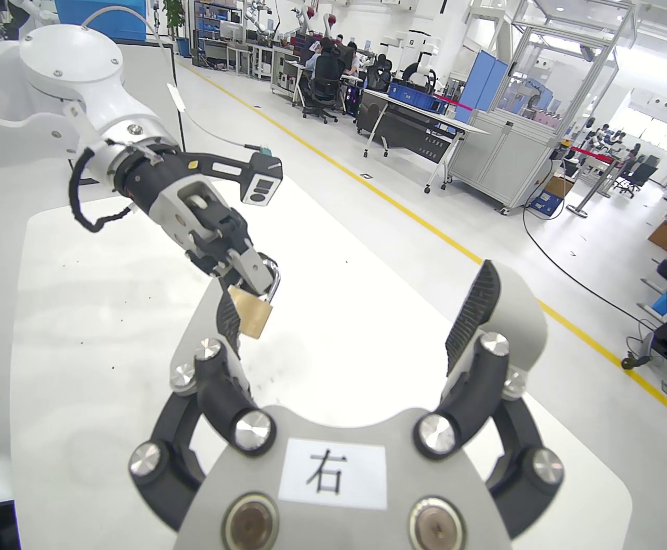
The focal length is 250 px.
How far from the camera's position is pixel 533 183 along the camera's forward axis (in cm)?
271.7

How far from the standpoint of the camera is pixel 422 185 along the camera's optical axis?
2.954 metres

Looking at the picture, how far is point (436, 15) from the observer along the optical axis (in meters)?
5.151

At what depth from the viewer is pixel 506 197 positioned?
9.338ft

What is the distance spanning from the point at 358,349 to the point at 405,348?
0.253 ft

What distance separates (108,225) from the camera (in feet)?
1.610

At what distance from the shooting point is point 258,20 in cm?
484.1

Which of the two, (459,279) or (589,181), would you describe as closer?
(459,279)

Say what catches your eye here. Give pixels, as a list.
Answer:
- silver steel shackle (276, 279)

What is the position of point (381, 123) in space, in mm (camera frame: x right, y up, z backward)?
(593, 1839, -3241)

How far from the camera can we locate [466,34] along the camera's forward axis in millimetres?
5410

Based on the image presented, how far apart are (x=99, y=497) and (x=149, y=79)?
237.4 cm

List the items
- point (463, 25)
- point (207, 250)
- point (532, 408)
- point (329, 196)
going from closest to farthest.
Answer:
point (207, 250) < point (532, 408) < point (329, 196) < point (463, 25)

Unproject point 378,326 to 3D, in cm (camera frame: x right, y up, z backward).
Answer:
(7.1, -10.6, -41.7)

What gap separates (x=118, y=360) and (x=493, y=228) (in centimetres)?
291.2

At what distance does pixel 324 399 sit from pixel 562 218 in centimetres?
421.6

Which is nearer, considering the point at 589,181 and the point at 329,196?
the point at 329,196

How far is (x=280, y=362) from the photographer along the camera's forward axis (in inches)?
13.57
